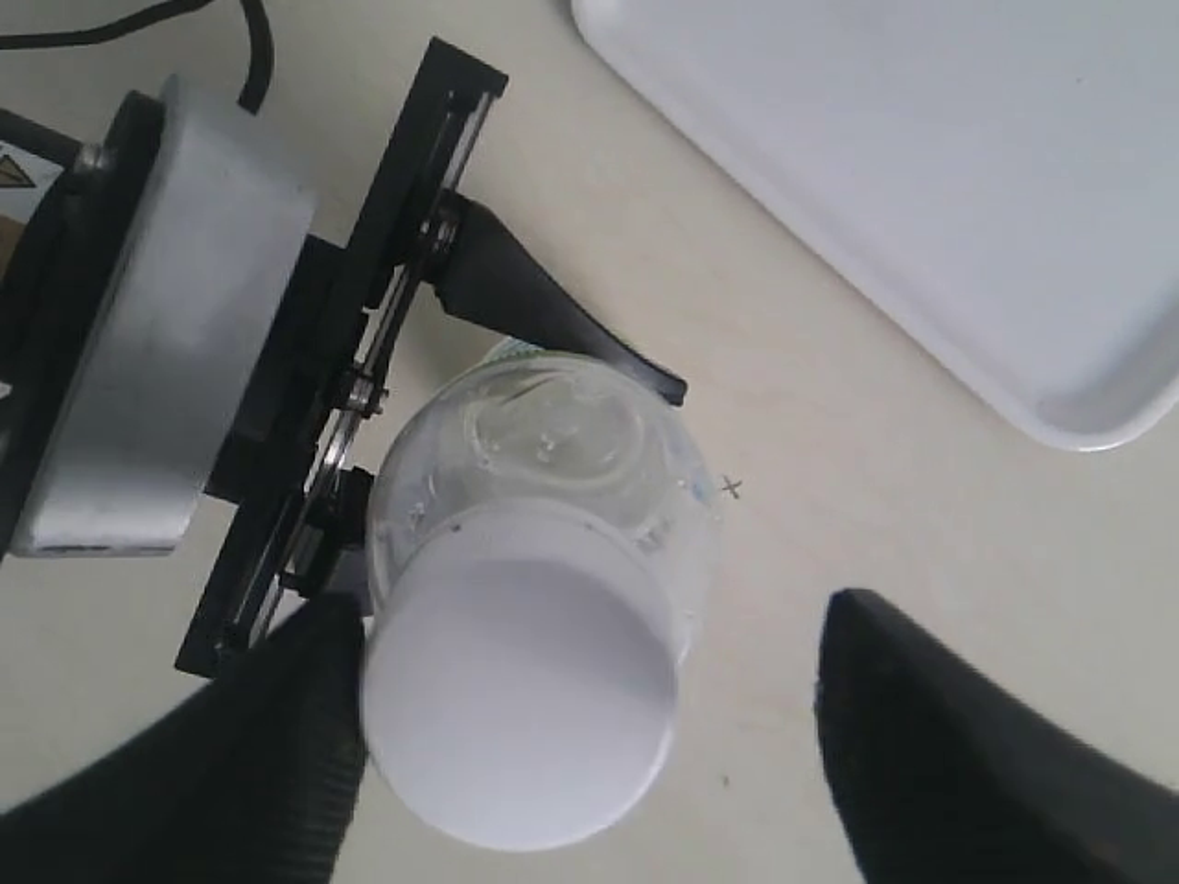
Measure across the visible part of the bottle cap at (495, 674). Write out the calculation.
Real size ≈ 3.7 cm
Opposite edges: (365, 674), (675, 674)
Size in the image = 675 - 365 = 310 px
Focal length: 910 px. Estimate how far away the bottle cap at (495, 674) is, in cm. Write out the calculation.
Distance from the camera = focal length * real size / size in the image = 910 * 3.7 / 310 = 10.9 cm
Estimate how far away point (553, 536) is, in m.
0.114
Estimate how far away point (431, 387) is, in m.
0.348
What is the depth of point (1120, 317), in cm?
31.8
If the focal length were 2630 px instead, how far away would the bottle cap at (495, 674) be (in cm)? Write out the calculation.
Distance from the camera = focal length * real size / size in the image = 2630 * 3.7 / 310 = 31.4 cm
